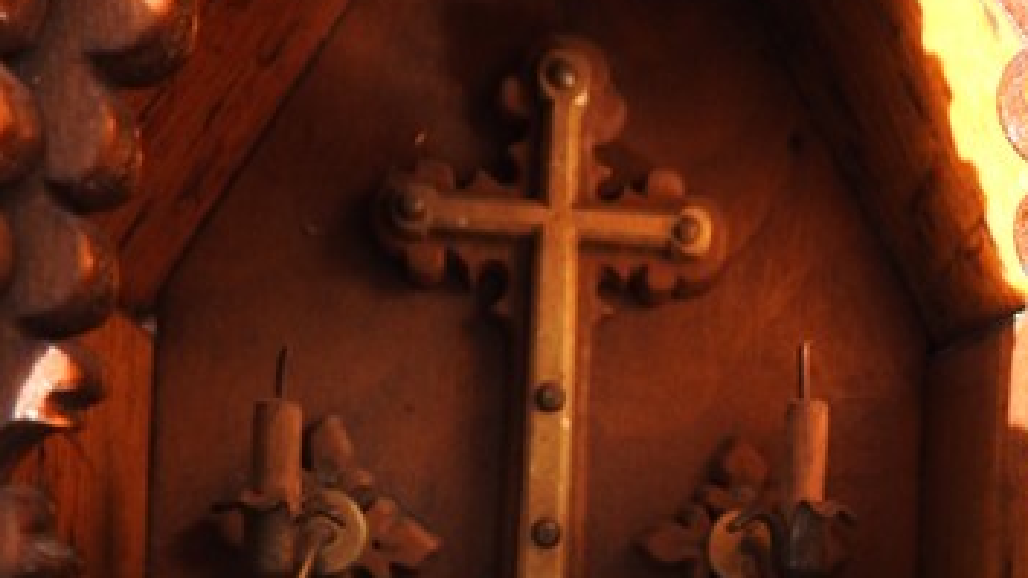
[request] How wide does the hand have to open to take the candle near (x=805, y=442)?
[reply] 0.2 inches.
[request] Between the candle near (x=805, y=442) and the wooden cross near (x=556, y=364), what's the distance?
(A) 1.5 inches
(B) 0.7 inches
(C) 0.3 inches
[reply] A
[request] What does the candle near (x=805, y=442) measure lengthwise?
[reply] 0.9 inches.
